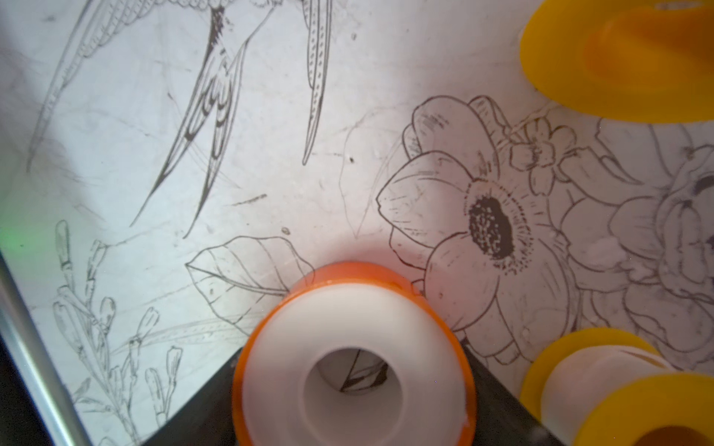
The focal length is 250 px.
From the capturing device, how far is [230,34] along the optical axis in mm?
95

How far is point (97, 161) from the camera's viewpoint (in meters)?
0.100

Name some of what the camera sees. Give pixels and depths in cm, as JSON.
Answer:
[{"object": "sealing tape", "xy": [353, 363], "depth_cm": 10.0}]

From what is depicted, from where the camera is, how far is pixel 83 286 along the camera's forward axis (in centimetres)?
10.4

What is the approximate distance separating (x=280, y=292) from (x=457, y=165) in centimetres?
8.3

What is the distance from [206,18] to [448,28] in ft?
0.298

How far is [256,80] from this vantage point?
0.095 metres

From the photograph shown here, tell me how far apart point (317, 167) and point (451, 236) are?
0.057m

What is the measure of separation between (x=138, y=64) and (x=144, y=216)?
0.055 metres

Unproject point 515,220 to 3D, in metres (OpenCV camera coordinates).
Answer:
(0.062, 0.001, 0.094)

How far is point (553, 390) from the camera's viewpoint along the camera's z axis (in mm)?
90

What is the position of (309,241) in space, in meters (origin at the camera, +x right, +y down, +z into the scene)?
(-0.016, 0.008, 0.098)

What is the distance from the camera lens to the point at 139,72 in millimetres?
97

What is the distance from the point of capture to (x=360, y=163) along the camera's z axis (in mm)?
96

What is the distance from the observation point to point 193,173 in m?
0.098
